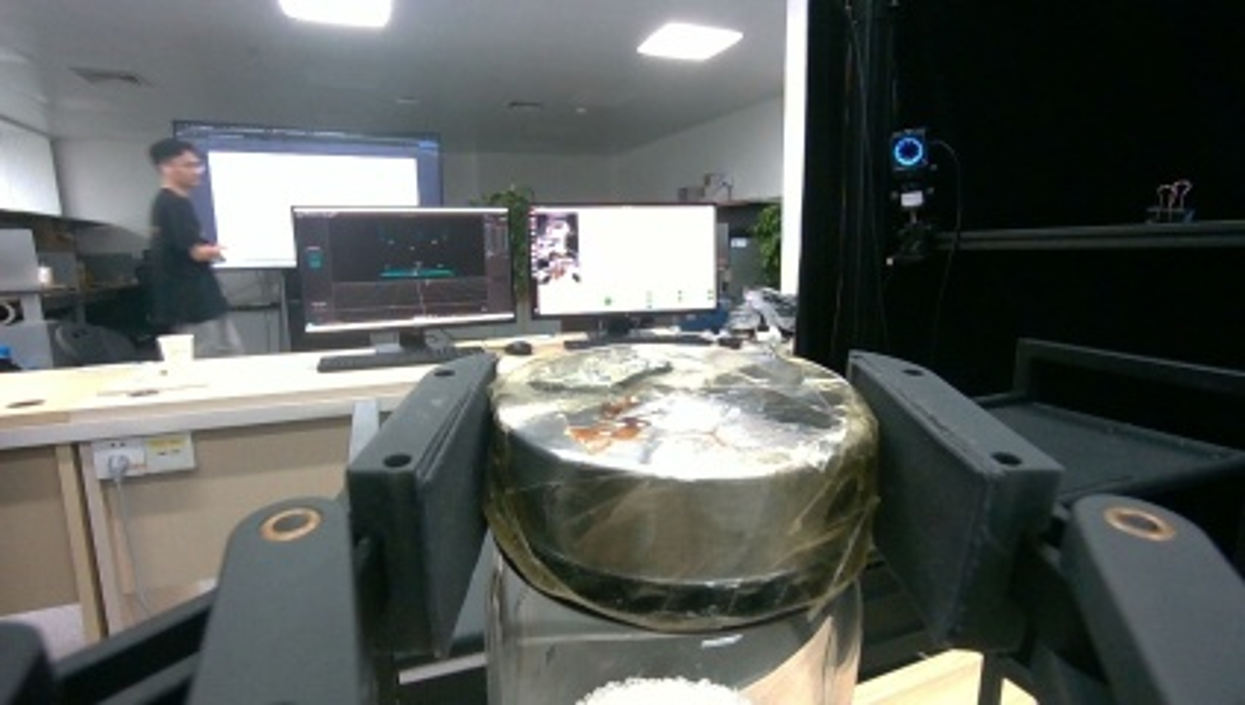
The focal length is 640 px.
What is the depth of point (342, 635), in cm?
5.3
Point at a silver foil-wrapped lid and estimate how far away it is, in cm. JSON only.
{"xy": [685, 497], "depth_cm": 7.2}
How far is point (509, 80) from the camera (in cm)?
468.2
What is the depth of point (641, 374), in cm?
10.6
